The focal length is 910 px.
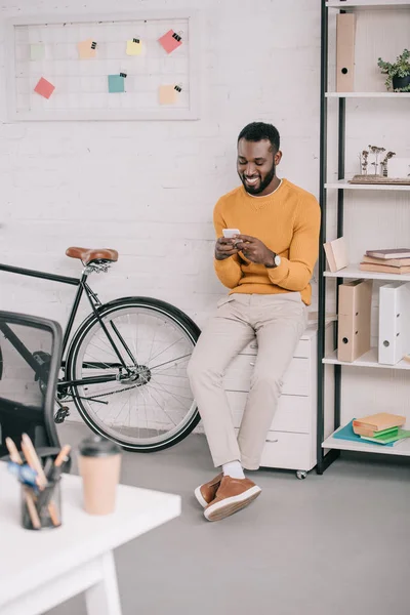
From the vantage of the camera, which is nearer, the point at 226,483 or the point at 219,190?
the point at 226,483

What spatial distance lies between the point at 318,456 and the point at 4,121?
2149 mm

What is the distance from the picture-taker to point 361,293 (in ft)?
12.2

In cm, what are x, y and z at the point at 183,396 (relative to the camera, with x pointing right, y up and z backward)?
(-10, -41, -427)

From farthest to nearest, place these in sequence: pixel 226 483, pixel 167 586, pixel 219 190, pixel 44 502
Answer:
pixel 219 190 → pixel 226 483 → pixel 167 586 → pixel 44 502

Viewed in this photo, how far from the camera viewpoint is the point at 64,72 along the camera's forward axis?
4.20 meters

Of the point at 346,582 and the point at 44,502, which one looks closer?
the point at 44,502

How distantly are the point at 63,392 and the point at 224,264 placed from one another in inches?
39.5

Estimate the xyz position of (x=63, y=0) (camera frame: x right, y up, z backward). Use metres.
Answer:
(-0.65, 1.39, -4.15)

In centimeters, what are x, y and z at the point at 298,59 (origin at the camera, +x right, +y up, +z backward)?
(39, 104, -384)

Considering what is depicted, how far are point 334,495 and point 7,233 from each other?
2037 millimetres

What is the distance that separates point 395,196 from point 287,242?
53cm

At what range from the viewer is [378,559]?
292 cm

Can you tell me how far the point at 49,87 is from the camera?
4.23 metres

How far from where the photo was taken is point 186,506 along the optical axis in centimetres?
337

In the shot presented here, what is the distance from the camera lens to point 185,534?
10.3ft

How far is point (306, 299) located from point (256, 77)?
0.99m

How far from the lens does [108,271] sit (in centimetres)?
432

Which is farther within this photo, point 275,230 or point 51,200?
point 51,200

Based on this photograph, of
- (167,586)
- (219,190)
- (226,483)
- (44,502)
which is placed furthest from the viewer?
(219,190)

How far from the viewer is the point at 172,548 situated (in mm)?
3016

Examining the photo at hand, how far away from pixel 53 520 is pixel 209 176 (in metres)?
2.74

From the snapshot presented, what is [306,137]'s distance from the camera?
3.89 meters
